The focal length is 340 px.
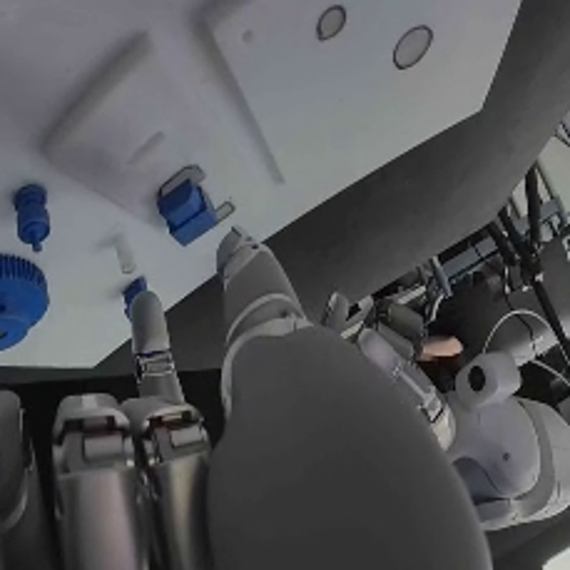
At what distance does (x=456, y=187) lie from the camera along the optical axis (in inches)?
14.91

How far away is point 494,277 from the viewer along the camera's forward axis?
145.6cm

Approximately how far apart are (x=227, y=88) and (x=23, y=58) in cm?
7.6

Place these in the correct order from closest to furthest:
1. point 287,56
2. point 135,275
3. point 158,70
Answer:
point 158,70 → point 287,56 → point 135,275

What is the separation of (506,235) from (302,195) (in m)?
0.79

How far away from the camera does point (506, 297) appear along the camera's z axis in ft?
4.66

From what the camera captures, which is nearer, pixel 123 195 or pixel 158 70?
pixel 158 70

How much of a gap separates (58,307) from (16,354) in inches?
2.29

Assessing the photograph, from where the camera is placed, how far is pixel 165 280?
0.23 m

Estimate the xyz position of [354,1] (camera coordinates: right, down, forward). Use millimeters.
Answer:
(28, -86, 112)

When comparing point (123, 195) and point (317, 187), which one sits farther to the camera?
point (317, 187)

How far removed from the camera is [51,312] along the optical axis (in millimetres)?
181

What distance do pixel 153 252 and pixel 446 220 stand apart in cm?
42.8

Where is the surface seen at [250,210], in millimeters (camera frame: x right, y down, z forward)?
(-21, -37, 207)

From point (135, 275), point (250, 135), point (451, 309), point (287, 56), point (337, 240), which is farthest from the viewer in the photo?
point (451, 309)

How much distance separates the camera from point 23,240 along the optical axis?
0.11 meters

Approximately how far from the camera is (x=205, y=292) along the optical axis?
29.4cm

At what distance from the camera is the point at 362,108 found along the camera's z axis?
172 mm

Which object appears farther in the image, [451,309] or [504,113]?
[451,309]

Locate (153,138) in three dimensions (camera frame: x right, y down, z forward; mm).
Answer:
(-49, -47, 121)

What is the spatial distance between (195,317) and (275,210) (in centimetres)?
14.8

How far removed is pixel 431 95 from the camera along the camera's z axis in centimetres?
18.8

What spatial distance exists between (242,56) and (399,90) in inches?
3.88
